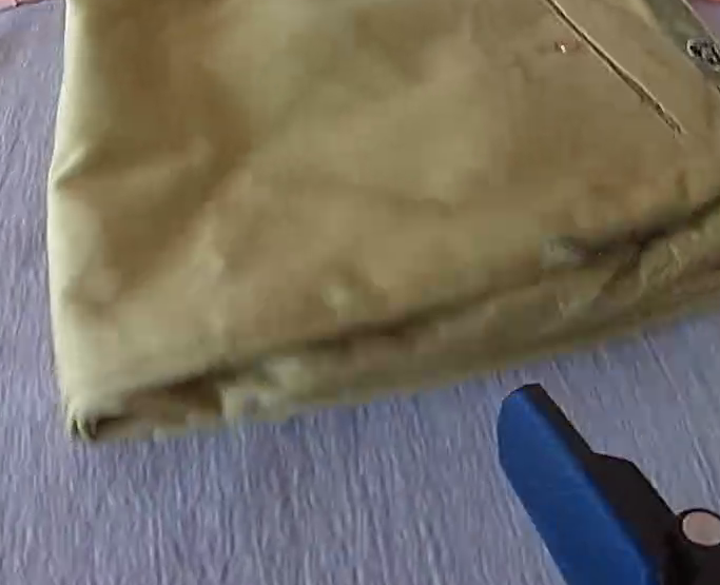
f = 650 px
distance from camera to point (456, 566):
146 millimetres
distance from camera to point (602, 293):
178 millimetres
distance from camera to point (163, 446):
155 millimetres
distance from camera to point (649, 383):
186 millimetres
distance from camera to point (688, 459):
170 millimetres
